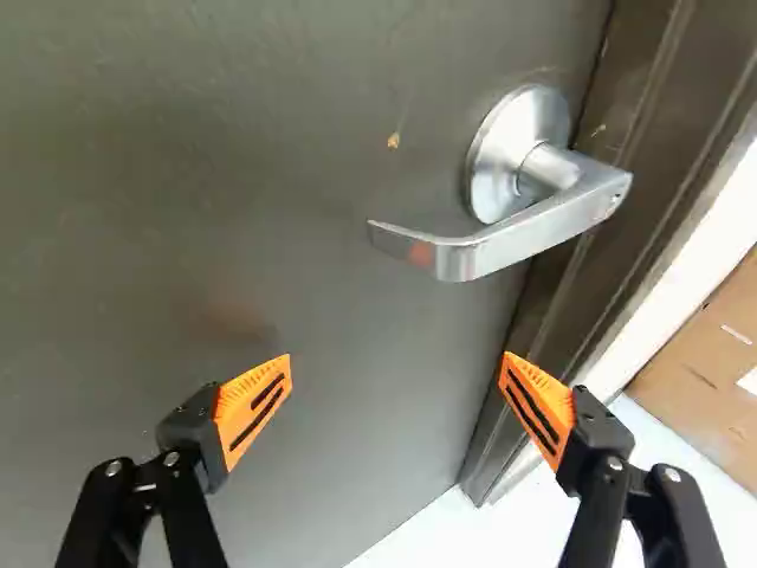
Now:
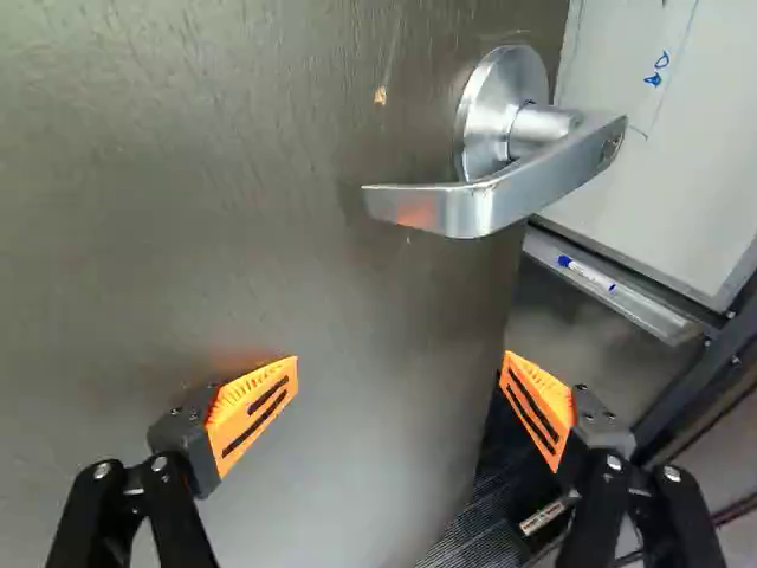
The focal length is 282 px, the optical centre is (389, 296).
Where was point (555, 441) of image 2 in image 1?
on the gripper
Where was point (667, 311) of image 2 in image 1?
hidden
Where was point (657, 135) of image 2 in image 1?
hidden
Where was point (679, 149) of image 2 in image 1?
hidden
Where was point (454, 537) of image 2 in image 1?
hidden
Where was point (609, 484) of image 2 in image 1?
on the gripper
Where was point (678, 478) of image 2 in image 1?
on the gripper
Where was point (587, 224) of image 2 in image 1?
hidden
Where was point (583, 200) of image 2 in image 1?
hidden
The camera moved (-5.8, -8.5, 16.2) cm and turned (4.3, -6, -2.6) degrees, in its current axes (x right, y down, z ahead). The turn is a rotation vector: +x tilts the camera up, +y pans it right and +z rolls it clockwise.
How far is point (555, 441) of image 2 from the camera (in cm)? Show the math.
Same point in image 1: it moves with the camera, so can't triangulate
Estimated depth: about 12.4 cm
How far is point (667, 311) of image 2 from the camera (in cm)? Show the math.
Same point in image 1: hidden, so can't triangulate
Estimated depth: about 46.8 cm
